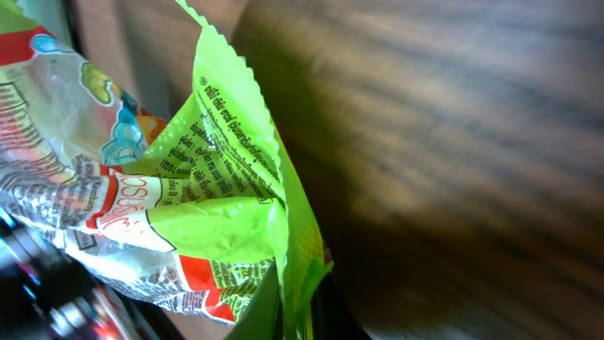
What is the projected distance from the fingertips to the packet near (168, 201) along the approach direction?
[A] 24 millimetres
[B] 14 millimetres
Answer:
[A] 24 millimetres
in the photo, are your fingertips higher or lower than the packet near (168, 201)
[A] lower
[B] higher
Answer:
[A] lower
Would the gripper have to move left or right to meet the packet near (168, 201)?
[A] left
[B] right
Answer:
[A] left
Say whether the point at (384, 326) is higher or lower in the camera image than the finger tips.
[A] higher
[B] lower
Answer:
[B] lower
